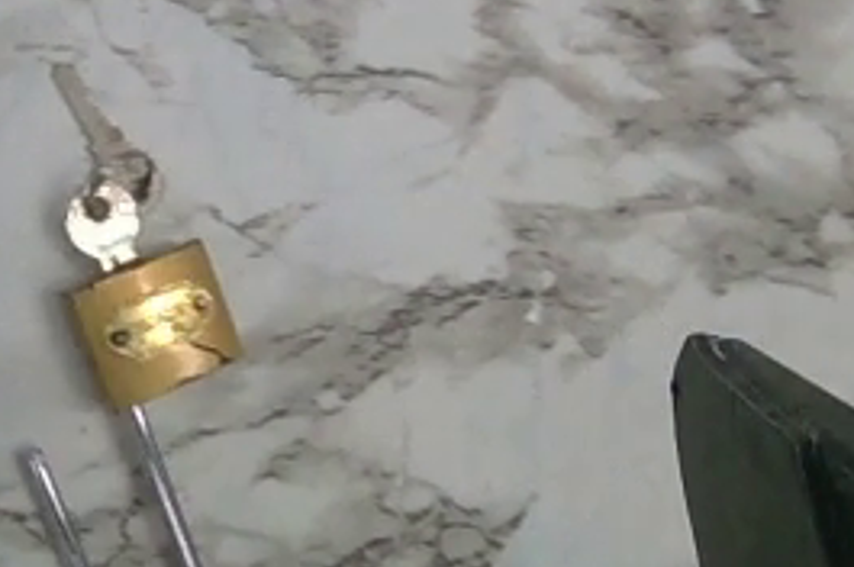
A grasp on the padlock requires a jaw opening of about 0.029 m.
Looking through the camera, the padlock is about 0.248 m away.
